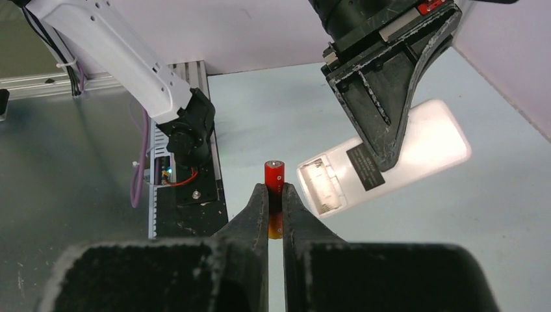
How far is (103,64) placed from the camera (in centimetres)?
35.3

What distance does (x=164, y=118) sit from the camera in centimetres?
41.5

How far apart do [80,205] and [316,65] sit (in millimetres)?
609

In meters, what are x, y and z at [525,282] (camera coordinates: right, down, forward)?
(0.385, 0.195, 0.431)

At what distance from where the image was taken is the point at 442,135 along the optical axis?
0.206m

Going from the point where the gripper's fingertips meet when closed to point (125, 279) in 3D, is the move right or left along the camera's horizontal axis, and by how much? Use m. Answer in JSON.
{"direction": "left", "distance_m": 0.017}

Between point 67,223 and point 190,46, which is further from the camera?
point 190,46

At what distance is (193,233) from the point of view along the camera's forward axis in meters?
0.461

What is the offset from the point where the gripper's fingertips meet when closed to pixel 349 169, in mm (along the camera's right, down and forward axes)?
(60, -7, 82)

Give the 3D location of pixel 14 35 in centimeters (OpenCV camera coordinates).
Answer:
(-72.6, -33.6, 76.6)

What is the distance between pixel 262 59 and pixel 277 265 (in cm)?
74.8

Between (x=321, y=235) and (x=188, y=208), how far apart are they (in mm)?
447

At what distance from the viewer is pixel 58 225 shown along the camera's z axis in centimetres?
46.3

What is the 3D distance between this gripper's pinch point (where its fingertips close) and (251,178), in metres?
0.384

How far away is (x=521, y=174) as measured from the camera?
0.551m

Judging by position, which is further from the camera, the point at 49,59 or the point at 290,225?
the point at 49,59

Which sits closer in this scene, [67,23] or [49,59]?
[67,23]

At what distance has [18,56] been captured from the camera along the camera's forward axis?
2.348 ft

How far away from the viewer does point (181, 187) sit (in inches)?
19.94

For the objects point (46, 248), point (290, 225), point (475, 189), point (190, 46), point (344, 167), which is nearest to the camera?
point (290, 225)

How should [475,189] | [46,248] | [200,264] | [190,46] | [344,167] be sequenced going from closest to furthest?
[200,264] < [344,167] < [46,248] < [475,189] < [190,46]

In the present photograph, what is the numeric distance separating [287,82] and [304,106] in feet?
0.295

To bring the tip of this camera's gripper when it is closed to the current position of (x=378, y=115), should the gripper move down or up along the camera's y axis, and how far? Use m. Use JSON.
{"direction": "up", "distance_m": 0.050}

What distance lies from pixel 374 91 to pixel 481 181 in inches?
18.20

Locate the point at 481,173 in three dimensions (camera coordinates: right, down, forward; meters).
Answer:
(0.404, 0.032, 0.549)

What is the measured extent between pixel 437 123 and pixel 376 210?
1.046ft

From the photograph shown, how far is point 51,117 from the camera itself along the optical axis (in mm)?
605
